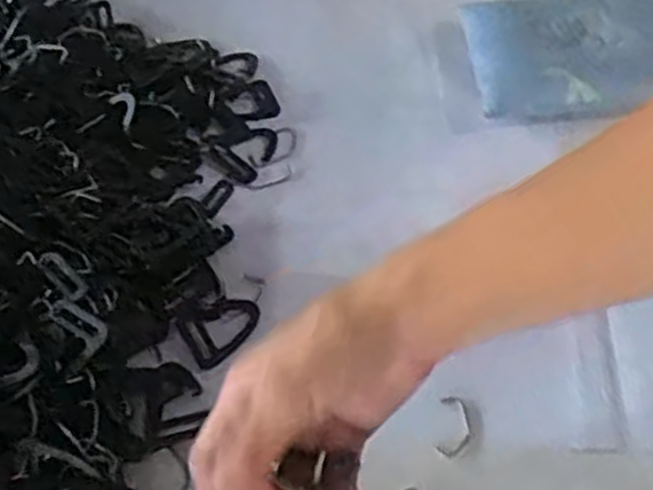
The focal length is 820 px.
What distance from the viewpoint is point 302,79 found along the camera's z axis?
0.574m

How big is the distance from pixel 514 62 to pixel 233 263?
0.736 ft

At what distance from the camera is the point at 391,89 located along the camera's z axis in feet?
1.885

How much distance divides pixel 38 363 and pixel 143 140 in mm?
173

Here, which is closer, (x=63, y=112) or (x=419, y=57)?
(x=63, y=112)

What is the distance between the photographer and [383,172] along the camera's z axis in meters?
0.510

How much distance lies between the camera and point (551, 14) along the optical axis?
553mm

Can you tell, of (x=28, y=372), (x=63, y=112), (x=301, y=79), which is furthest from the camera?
(x=301, y=79)

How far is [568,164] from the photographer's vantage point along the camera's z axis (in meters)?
0.309

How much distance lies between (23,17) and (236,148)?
0.589 feet

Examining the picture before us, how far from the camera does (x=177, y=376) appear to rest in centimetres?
43.0

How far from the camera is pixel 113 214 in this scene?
47.7 cm

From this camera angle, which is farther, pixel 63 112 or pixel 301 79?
pixel 301 79

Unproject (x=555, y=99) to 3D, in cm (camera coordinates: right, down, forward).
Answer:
(14.5, -9.2, 51.8)

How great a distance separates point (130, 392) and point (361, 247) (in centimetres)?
15.3

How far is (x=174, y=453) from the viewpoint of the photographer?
15.97 inches

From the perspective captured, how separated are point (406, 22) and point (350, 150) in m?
0.144

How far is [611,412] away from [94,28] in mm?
425

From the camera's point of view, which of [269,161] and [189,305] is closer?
[189,305]

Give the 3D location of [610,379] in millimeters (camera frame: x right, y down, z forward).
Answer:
(146, 69, 419)

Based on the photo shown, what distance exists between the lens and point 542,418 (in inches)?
16.22

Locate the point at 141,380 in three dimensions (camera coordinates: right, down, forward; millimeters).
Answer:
(-95, 70, 424)

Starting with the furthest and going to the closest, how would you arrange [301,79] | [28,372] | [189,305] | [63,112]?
1. [301,79]
2. [63,112]
3. [189,305]
4. [28,372]
